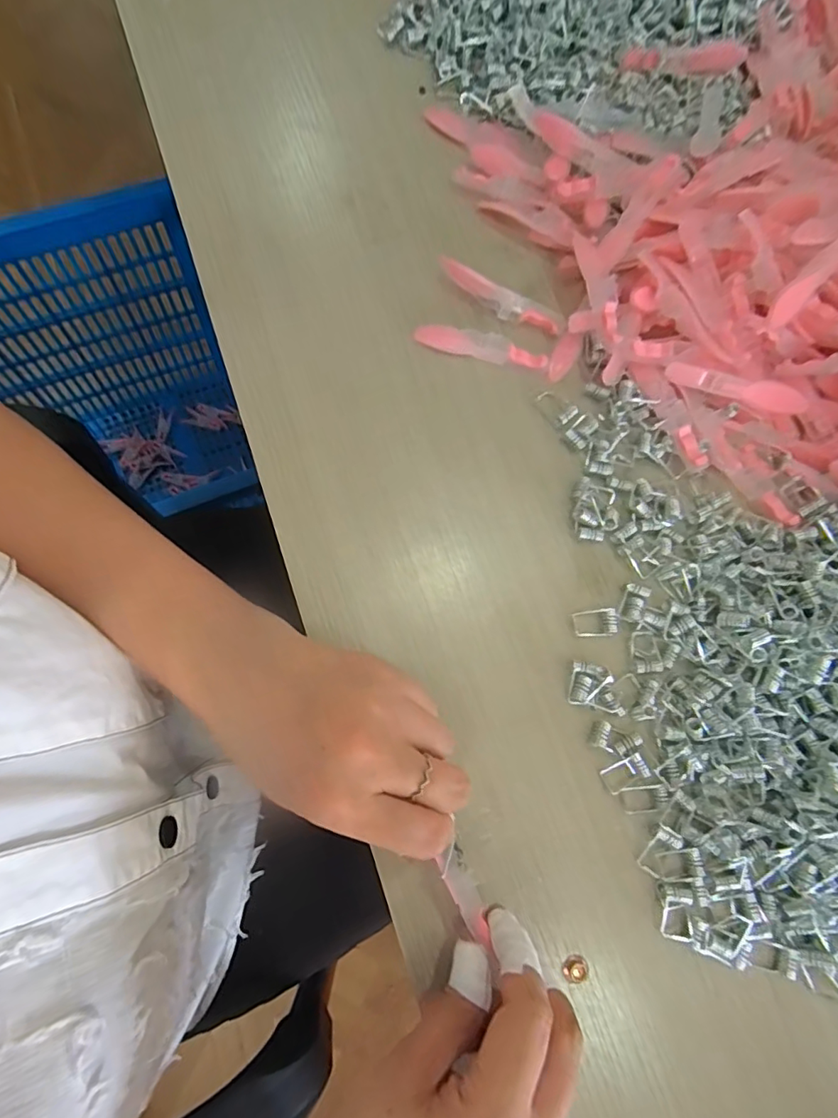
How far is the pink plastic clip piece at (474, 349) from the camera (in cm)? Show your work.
Endpoints: (414, 332), (547, 360)
True span ~ 7.9 cm
Apparent span = sqrt((547 - 414)**2 + (360 - 332)**2) = 136 px
Focal length ~ 530 px
Distance = focal length * true span / apparent span = 530 * 7.9 / 136 = 30.8 cm
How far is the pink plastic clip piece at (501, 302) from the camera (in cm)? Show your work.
Endpoints: (442, 267), (562, 330)
True span ~ 8.1 cm
Apparent span = sqrt((562 - 442)**2 + (330 - 267)**2) = 136 px
Distance = focal length * true span / apparent span = 530 * 8.1 / 136 = 31.6 cm
